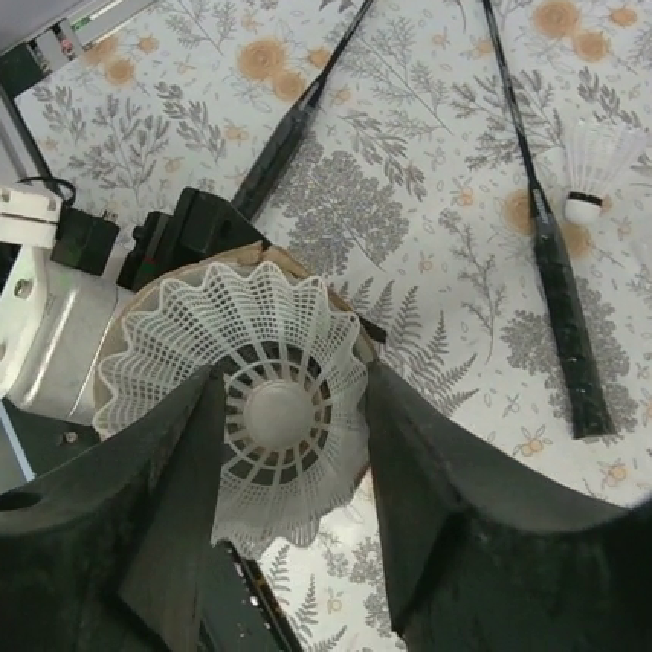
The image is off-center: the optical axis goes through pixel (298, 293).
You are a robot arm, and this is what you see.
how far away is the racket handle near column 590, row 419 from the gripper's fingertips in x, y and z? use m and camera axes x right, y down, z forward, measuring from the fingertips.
0.213, 0.073, 0.329
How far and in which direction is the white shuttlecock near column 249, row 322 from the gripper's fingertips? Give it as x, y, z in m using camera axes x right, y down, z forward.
-0.010, -0.011, 0.004
